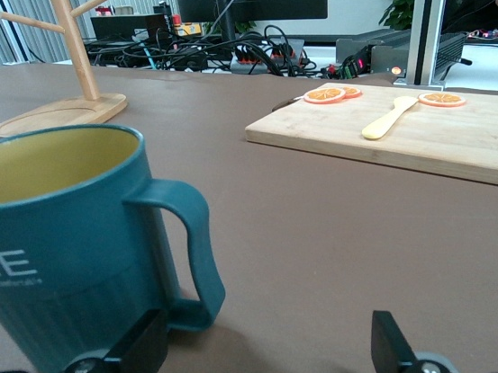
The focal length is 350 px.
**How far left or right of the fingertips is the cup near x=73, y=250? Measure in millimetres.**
left by 68 mm

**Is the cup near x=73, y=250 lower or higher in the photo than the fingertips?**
higher

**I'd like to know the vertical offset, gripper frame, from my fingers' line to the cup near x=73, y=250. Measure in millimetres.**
up by 47 mm

